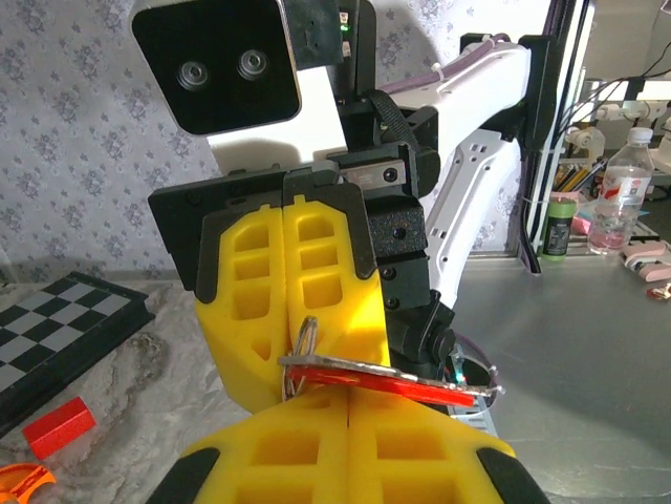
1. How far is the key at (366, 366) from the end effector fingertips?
Distance is 19 mm.
